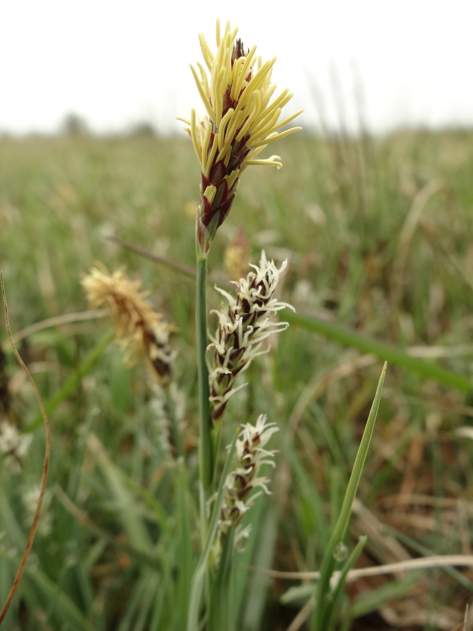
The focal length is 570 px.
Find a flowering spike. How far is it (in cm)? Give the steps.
Pixel: (232, 122)
Edge pixels: (205, 257), (236, 30)
Apparent size = sqrt((236 - 205)**2 + (257 - 30)**2) = 229 px
True size ~ 2.0 cm
Depth = focal length * true size / apparent size = 570 * 2.0 / 229 = 5.0 cm
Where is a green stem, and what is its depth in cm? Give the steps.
Pixel: (203, 380)
Edge pixels: (199, 259), (205, 489)
Apparent size = sqrt((205 - 199)**2 + (489 - 259)**2) = 230 px
True size ~ 2.2 cm
Depth = focal length * true size / apparent size = 570 * 2.2 / 230 = 5.5 cm
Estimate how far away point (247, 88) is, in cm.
5.0
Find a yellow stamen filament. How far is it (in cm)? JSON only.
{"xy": [202, 94], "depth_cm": 5.2}
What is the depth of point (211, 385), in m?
0.056
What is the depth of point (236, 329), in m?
0.052
